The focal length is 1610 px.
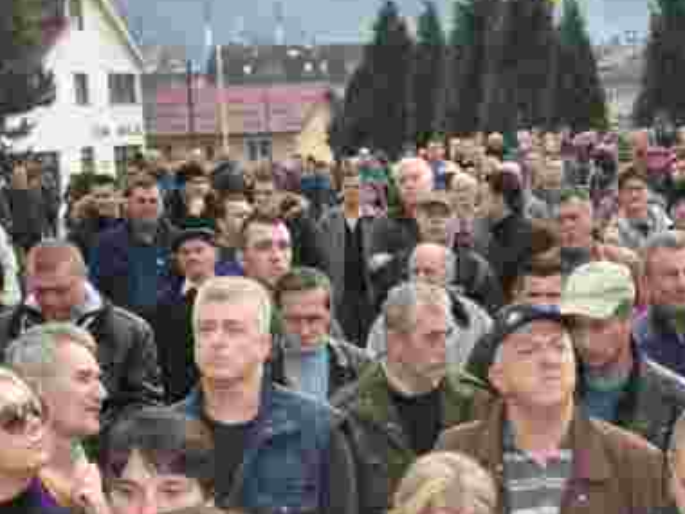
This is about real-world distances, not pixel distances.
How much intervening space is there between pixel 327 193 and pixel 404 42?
44.3 m

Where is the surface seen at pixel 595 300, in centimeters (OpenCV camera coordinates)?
(93, 16, 590)

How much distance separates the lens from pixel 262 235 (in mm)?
8803

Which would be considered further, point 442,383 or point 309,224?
point 309,224

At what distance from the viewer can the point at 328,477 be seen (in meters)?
5.12

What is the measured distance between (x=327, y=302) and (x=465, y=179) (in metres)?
5.66

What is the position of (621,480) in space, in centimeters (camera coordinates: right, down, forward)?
(83, 67, 477)

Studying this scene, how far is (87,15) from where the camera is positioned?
66.8 m

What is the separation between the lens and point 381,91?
209 feet

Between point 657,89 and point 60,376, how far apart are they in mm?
43728

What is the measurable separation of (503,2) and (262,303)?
48.5m

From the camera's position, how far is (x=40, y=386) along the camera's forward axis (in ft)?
16.6

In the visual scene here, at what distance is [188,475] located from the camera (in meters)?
4.23

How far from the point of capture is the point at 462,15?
56.9 m

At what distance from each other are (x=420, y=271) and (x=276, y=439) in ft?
10.9

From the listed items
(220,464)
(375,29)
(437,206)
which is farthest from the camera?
(375,29)

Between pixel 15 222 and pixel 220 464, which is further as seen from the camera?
pixel 15 222

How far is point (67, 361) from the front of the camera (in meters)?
5.14

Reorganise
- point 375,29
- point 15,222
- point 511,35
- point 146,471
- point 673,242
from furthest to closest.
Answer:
point 375,29 → point 511,35 → point 15,222 → point 673,242 → point 146,471

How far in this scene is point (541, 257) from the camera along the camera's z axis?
22.5ft

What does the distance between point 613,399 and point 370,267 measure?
508cm

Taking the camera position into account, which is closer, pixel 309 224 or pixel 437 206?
pixel 437 206

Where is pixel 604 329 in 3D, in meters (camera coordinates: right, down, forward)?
(0.97, 0.27, 5.91)
